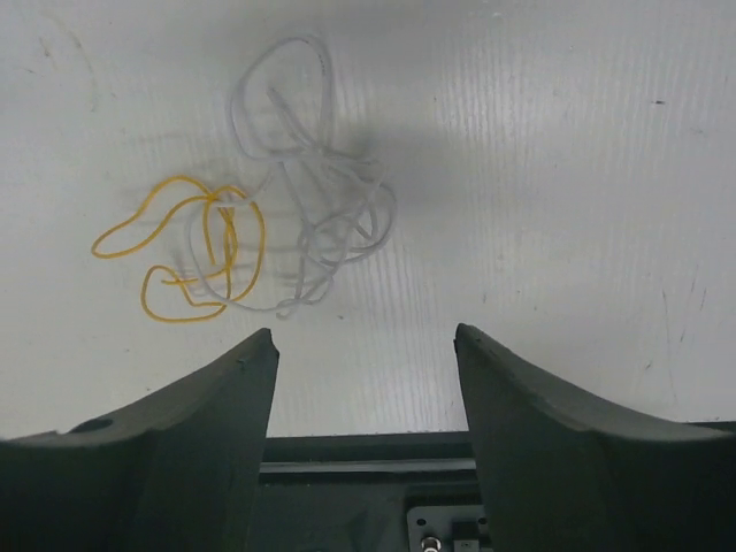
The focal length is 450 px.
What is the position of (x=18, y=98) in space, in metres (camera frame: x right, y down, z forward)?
(-0.172, -0.090, 0.218)

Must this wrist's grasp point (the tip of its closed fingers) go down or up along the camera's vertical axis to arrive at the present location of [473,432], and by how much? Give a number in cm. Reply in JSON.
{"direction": "down", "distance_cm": 2.5}

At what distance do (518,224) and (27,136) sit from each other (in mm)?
252

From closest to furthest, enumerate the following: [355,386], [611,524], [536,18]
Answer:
[611,524] → [536,18] → [355,386]

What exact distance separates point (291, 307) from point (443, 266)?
0.087 metres

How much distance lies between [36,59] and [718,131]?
0.318m

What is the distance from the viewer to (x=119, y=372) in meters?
0.277

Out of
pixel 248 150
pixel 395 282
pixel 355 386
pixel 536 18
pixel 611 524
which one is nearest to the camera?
pixel 611 524

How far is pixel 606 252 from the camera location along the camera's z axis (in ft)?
0.740

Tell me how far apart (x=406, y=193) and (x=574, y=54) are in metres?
0.095

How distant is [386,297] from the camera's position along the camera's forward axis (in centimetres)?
24.4

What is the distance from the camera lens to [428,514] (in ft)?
0.987

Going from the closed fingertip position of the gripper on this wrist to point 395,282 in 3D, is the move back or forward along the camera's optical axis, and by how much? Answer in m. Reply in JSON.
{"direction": "forward", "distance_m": 0.091}

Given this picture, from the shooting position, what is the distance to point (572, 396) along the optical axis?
0.283 feet

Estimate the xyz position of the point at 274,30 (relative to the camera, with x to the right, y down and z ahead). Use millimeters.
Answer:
(-43, -113, 199)

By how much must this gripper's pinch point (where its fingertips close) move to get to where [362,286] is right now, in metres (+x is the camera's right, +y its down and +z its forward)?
(-0.002, -0.015, 0.093)

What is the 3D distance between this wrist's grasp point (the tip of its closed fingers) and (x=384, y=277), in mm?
93

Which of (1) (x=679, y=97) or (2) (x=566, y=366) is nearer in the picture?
(1) (x=679, y=97)

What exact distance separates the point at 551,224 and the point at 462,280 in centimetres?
5.2

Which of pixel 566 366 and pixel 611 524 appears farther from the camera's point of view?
pixel 566 366

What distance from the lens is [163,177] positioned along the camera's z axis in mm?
228

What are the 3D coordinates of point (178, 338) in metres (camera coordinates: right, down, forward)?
(-0.113, 0.033, 0.264)

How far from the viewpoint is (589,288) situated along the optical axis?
233 mm

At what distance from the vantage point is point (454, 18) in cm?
19.2

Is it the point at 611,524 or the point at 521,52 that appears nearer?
the point at 611,524

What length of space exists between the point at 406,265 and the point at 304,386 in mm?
99

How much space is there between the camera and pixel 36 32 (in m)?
0.207
